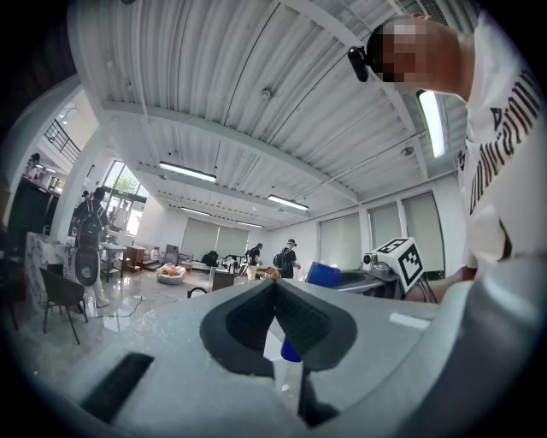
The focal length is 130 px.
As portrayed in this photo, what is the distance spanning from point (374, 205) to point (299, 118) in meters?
2.975

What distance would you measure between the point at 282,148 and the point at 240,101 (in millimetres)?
987

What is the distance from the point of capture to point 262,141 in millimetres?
1915

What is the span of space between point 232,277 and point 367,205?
4.013 m

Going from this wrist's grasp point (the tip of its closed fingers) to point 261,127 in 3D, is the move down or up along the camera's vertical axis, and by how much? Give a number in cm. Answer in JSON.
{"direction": "up", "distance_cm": 135.2}

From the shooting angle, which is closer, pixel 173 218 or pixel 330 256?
pixel 330 256

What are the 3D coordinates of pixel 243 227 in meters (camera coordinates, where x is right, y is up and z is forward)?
(-1.418, -0.565, 5.814)

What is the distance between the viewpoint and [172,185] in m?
3.517

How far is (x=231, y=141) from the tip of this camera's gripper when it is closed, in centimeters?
204.8

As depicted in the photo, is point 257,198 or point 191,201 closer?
point 257,198

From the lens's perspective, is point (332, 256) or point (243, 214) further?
point (243, 214)

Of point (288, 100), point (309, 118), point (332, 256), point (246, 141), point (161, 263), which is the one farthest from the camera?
point (161, 263)

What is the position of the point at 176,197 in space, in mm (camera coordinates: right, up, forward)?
(-3837, 730, 4347)

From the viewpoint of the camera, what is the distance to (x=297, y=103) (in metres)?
1.275

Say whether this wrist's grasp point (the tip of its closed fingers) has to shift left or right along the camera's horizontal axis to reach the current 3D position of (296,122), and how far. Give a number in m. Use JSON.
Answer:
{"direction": "right", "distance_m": 0.300}

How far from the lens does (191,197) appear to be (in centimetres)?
433.3

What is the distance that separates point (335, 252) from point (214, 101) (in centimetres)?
461.1

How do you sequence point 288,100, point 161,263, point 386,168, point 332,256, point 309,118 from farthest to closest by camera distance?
1. point 161,263
2. point 332,256
3. point 386,168
4. point 309,118
5. point 288,100

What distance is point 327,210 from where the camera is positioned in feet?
13.630

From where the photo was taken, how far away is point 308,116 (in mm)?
1433

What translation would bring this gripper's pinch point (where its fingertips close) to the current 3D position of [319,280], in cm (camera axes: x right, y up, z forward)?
(6.1, -4.6, 7.0)

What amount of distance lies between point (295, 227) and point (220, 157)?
13.659ft

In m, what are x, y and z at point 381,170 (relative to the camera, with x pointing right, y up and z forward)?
(2.207, 0.925, 2.112)

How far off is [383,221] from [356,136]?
7.975ft

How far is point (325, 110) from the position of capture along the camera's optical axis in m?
1.306

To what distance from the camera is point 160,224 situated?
16.092 feet

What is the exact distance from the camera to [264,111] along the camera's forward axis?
1429 mm
